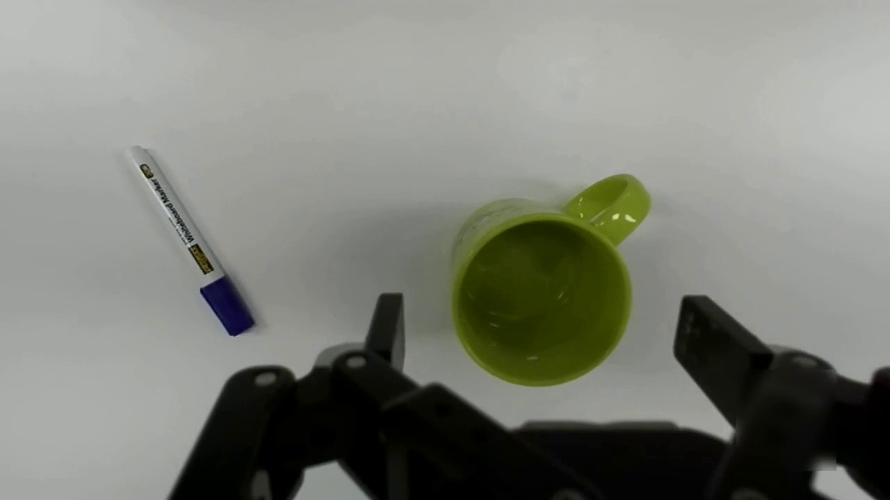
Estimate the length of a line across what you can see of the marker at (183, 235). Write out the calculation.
Physical size ≈ 13.4 cm
Endpoints: (129, 150), (244, 332)
Size in pixels = √((244 - 129)² + (332 - 150)²) = 215 px
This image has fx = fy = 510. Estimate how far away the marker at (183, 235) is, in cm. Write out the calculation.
Depth = focal length · physical size / size in pixels = 510 · 13.4 / 215 = 31.8 cm
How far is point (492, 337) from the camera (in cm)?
30.2
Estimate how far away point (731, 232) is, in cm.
33.5
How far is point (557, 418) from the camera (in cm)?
36.1
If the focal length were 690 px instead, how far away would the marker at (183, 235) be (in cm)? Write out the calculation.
Depth = focal length · physical size / size in pixels = 690 · 13.4 / 215 = 43.0 cm
